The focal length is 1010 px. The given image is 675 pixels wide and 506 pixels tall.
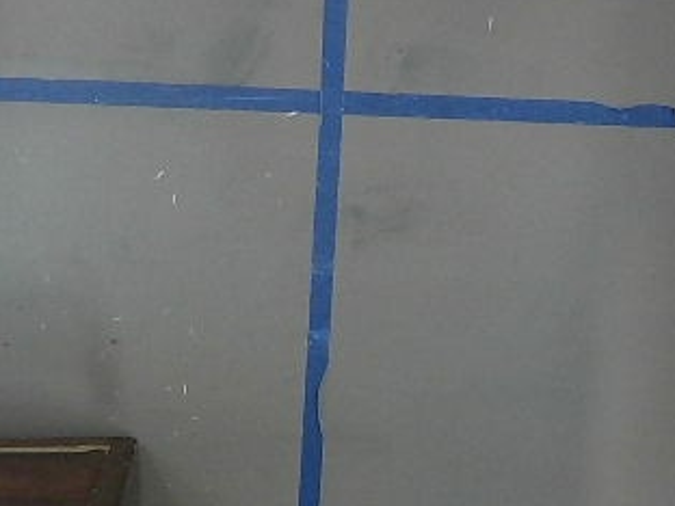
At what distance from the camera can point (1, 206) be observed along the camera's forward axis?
43.0 centimetres

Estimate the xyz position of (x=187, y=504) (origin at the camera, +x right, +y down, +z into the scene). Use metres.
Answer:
(-0.070, 0.118, 0.462)

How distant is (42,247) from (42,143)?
45 mm

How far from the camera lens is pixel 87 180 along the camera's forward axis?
431 mm

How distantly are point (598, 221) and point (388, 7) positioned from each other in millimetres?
133

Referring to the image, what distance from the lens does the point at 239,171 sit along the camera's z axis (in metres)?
0.44

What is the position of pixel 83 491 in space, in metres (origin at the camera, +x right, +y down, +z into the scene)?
(-0.103, 0.097, 0.401)

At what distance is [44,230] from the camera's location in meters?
0.43

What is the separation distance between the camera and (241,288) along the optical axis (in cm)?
44.6

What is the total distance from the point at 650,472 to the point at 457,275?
138 mm

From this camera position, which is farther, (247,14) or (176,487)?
(176,487)

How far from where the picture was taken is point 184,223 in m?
0.44

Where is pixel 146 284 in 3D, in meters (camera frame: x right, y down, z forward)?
(-0.085, 0.014, 0.442)

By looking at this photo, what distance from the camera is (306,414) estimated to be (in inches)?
18.09

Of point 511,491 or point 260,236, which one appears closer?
point 260,236

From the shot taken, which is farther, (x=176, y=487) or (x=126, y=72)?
(x=176, y=487)

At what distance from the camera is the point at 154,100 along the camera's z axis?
1.404 ft

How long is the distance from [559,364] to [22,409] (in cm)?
24.6

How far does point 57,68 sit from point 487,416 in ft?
0.81

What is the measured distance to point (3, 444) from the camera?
44.3 cm

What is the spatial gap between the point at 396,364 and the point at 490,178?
0.09 meters
